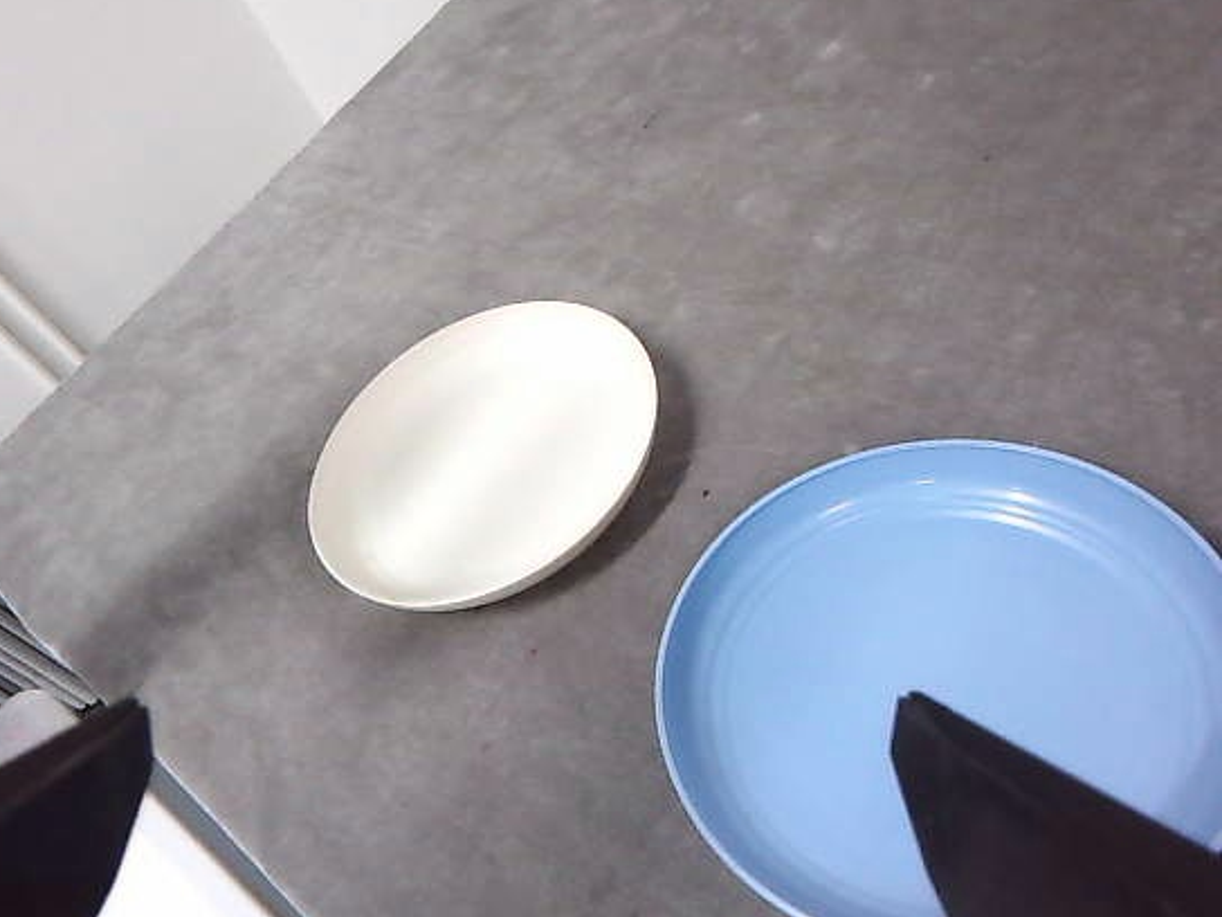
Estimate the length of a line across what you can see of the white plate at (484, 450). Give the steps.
Physical size ≈ 19.7 cm
Edge pixels: (350, 592), (620, 322)
Apparent size = √((620 - 350)² + (592 - 322)²) = 382 px
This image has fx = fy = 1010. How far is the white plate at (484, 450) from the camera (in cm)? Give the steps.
Distance from the camera = focal length × physical size / apparent size = 1010 × 19.7 / 382 = 52.1 cm
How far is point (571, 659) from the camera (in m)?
0.45
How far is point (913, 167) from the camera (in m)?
0.54
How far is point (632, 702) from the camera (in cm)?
42.6
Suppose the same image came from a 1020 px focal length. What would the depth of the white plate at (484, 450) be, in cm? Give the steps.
Distance from the camera = focal length × physical size / apparent size = 1020 × 19.7 / 382 = 52.6 cm
